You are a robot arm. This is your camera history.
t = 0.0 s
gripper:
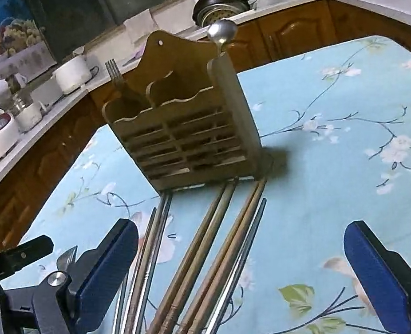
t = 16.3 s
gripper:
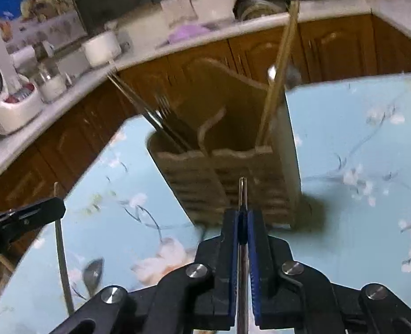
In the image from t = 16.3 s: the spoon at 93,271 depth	350 mm
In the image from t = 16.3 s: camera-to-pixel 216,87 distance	288 mm
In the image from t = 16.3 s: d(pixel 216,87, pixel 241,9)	1174 mm
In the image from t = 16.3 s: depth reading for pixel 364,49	1033 mm
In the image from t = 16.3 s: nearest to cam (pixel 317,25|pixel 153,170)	pixel 153,170
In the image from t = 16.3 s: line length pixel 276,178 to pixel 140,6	2119 mm
